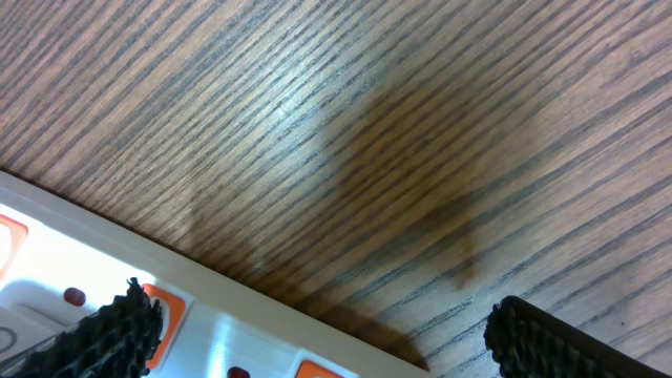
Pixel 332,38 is 0 centimetres above the table.
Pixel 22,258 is 2 centimetres above the table.
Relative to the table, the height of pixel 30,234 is 2 centimetres.
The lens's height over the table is 11 centimetres.
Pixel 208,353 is 2 centimetres above the table.
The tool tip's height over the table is 2 centimetres.
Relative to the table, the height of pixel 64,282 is 2 centimetres.
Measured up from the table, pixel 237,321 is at 2 centimetres.
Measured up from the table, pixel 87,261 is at 2 centimetres.
